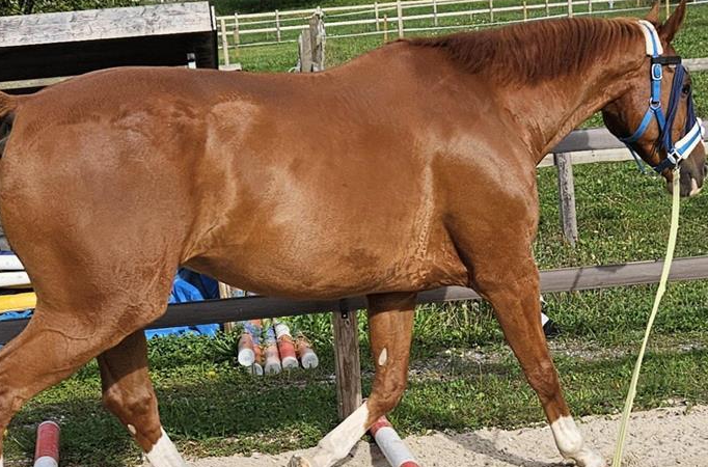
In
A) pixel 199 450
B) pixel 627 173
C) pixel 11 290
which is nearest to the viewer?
pixel 199 450

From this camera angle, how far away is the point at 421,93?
419 centimetres

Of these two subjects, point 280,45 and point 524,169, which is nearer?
point 524,169

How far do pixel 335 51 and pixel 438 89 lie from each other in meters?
24.7

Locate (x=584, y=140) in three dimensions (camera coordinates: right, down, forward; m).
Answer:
(1.17, -0.47, 5.38)

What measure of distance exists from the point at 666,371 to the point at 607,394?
464mm

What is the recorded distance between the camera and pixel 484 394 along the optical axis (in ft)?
18.4

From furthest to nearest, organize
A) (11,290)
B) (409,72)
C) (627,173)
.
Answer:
(627,173), (11,290), (409,72)

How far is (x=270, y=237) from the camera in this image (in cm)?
380

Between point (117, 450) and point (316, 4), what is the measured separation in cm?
4734

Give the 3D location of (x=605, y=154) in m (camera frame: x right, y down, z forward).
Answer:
(2.29, -0.72, 9.69)

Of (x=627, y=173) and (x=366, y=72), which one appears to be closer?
(x=366, y=72)

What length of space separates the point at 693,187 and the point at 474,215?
1.14m

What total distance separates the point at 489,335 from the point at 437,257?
2.62m

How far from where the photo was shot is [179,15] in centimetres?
618

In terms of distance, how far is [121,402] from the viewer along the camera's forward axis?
13.5ft

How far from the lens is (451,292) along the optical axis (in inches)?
197

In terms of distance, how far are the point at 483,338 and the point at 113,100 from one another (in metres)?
3.71

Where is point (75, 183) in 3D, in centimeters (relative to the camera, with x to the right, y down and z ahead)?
(-95, -17, 347)

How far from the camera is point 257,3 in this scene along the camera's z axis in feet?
183

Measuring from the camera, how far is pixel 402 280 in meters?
4.22

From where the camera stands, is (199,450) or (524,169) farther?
(199,450)

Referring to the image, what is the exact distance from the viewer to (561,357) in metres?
6.31
